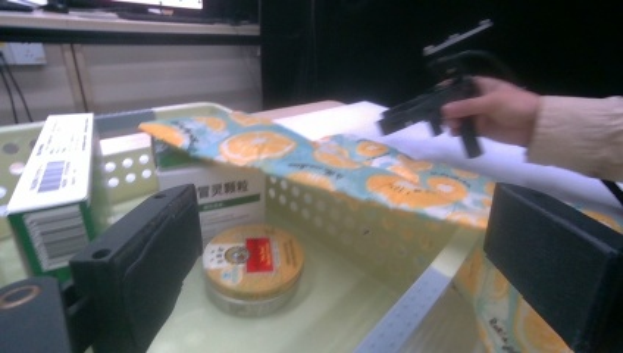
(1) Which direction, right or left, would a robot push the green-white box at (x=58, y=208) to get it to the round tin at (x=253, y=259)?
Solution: right
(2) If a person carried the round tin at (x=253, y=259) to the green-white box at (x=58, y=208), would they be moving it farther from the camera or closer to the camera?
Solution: closer
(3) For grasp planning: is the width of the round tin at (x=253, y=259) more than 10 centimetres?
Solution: nope
